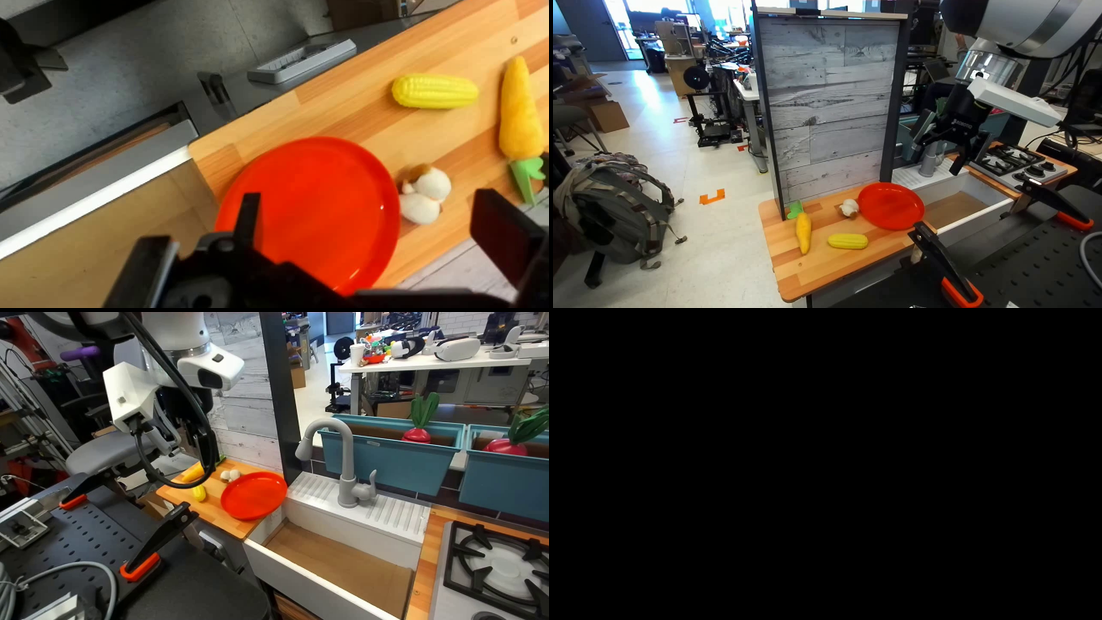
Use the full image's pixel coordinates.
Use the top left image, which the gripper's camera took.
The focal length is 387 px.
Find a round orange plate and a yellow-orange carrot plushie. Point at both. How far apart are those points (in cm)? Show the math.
Round orange plate: at (314, 199), depth ≈ 36.9 cm
Yellow-orange carrot plushie: at (520, 114), depth ≈ 39.6 cm
Offset in the image plane ≈ 22.7 cm
Depth offset = 39.6 − 36.9 = 2.7 cm
Distance = √(offset in the image plane² + depth offset²) = √(22.7² + 2.7²) = 22.9 cm
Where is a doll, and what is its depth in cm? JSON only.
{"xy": [424, 195], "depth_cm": 37.7}
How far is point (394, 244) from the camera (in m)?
0.391
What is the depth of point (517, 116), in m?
0.397
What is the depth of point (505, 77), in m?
0.401
